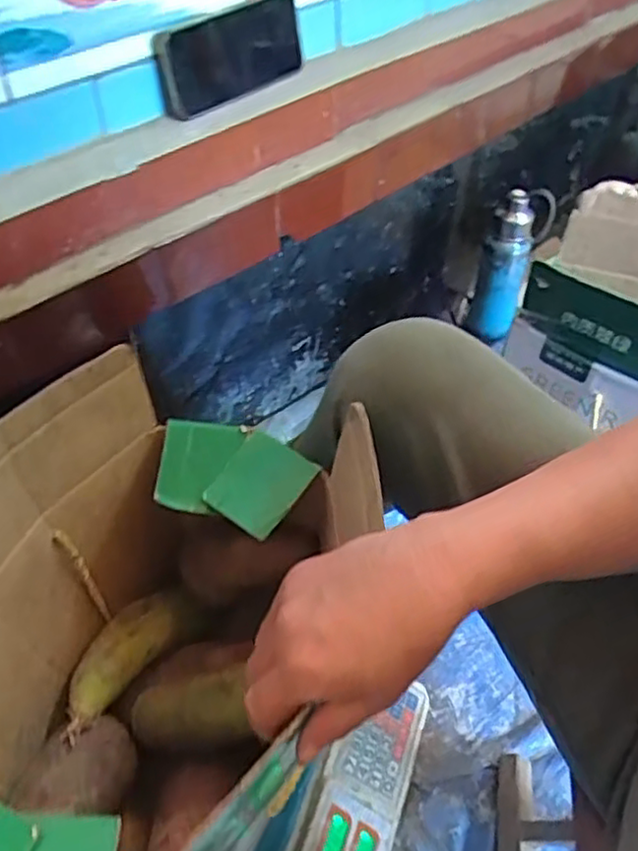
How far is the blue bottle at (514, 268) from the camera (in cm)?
105.4
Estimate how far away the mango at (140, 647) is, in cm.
59.1
